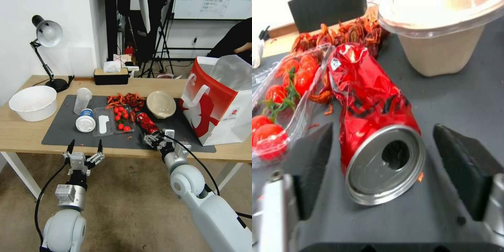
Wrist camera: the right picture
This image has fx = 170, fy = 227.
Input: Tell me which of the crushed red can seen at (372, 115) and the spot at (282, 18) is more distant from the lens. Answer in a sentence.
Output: The farther one is the spot at (282, 18).
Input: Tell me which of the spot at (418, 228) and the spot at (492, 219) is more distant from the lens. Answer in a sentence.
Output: The farther one is the spot at (418, 228).
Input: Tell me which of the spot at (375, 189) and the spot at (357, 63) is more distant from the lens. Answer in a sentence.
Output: The farther one is the spot at (357, 63).
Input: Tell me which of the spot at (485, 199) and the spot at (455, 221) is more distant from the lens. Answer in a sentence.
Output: The farther one is the spot at (455, 221).
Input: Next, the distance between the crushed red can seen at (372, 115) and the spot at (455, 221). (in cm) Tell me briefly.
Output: Straight line: 7.4cm.
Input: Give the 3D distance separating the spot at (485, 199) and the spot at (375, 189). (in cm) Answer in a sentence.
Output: My estimate is 6.7cm.
